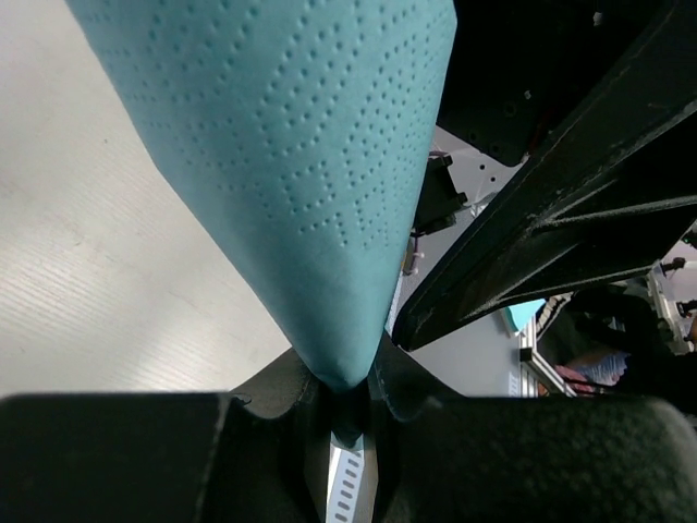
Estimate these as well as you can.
pixel of the sheet - (295, 162)
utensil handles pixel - Not found
